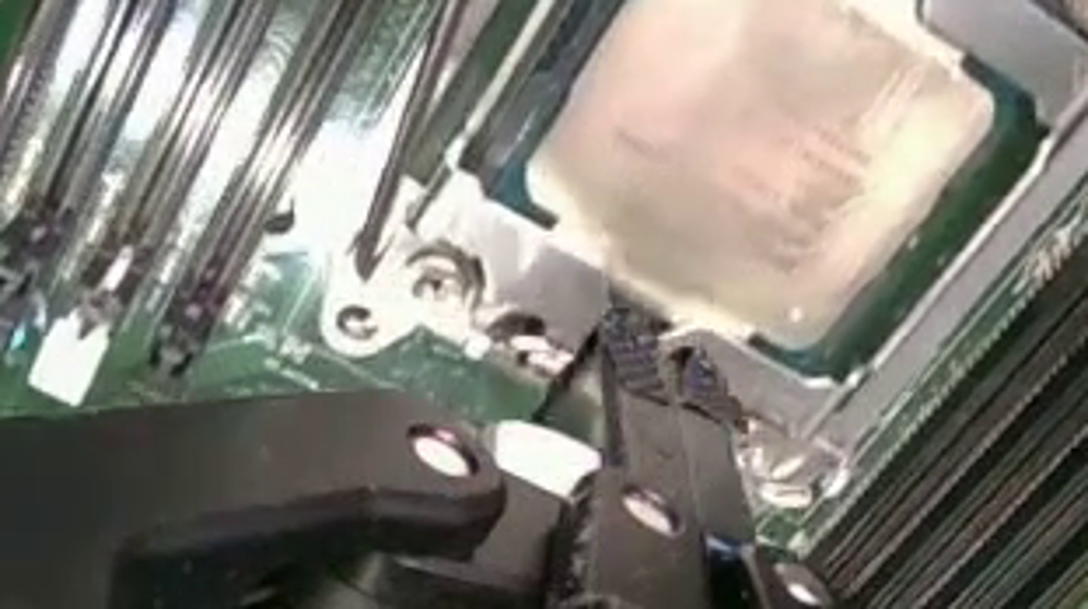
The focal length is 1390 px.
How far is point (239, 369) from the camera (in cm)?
18.4
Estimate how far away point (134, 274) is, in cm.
17.1
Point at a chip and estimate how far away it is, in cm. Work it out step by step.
Position in the image: (767, 120)
Edges: (610, 25), (912, 235)
Size in the image = √((912 − 610)² + (235 − 25)²) = 368 px
True size ≈ 4.3 cm
Distance from the camera = focal length × true size ÷ size in the image = 1390 × 4.3 ÷ 368 = 16.2 cm
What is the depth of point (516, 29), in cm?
15.7
